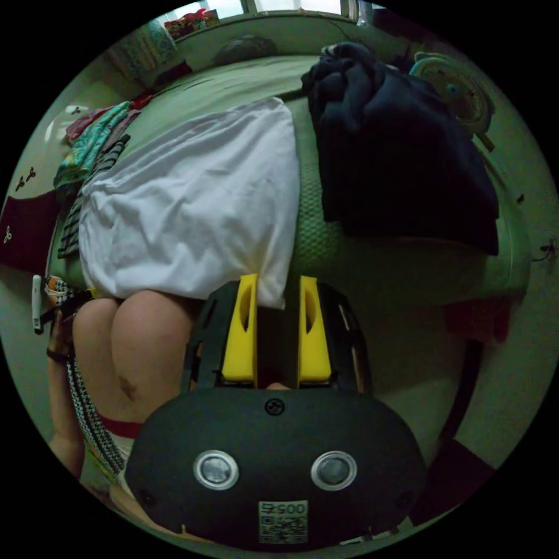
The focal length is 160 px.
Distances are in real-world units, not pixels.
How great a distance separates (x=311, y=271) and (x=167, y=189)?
241mm

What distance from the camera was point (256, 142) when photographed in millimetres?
180

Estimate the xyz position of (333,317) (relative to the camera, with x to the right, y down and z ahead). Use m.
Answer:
(0.028, 0.018, 0.084)

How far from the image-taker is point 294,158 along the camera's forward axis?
0.17 meters

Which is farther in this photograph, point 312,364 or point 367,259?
point 367,259

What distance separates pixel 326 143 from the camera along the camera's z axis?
105 millimetres

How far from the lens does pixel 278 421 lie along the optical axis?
0.04m

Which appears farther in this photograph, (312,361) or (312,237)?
(312,237)

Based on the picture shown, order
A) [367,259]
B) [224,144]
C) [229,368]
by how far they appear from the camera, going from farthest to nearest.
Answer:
[224,144], [367,259], [229,368]

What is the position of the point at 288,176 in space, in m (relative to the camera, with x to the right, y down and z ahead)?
(0.008, -0.123, 0.167)

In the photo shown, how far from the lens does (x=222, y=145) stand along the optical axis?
0.19m

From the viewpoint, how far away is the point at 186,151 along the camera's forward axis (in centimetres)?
19.1

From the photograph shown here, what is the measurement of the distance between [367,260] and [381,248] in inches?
0.84

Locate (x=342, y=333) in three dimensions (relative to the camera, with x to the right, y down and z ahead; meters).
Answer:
(0.030, 0.025, 0.075)

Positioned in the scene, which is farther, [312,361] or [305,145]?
[305,145]

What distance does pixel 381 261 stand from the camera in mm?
159

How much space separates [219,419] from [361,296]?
177 millimetres

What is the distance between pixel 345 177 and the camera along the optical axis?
9.8 centimetres

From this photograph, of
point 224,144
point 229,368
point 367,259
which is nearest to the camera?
point 229,368

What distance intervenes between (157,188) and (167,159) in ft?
0.21

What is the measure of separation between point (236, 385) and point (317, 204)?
0.579 feet

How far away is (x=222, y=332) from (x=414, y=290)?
218mm

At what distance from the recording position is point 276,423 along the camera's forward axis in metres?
0.04
